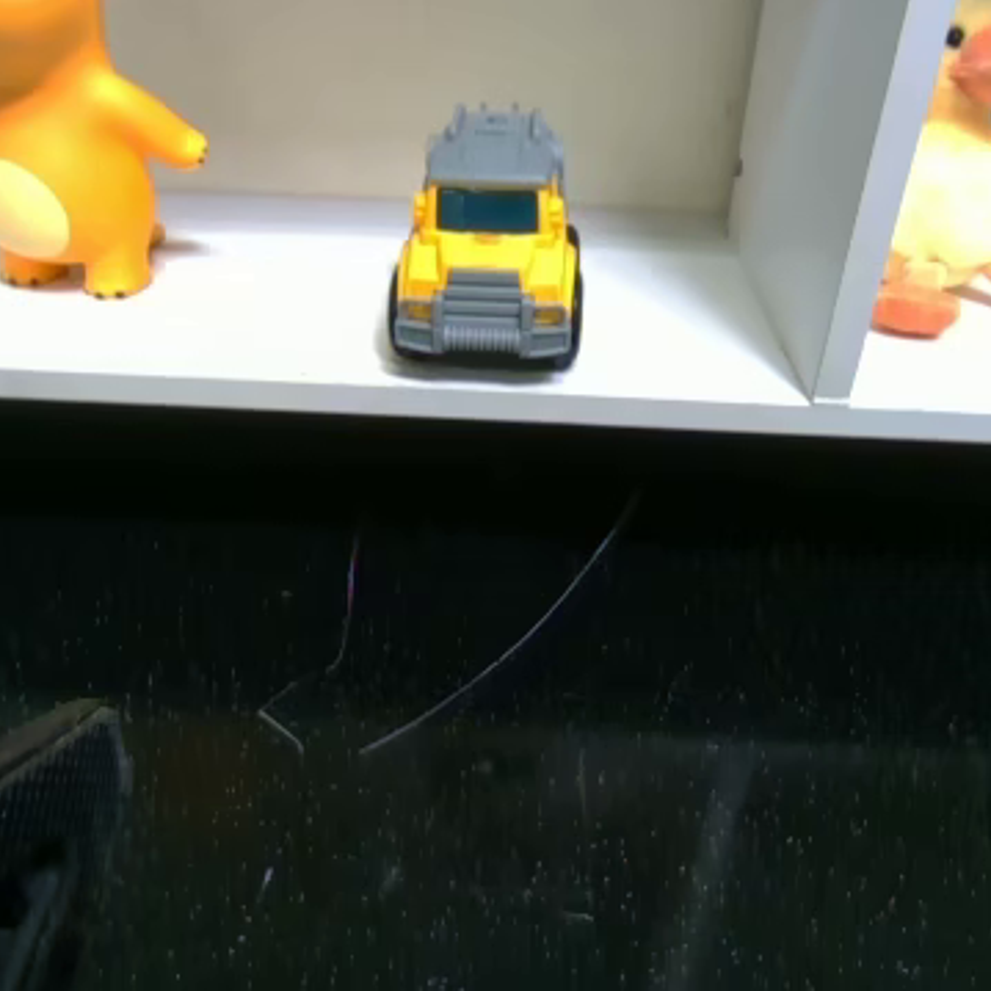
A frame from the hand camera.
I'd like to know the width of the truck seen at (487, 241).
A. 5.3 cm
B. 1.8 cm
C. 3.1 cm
A. 5.3 cm

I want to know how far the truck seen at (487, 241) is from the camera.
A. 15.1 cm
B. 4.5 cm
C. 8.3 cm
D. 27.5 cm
D. 27.5 cm

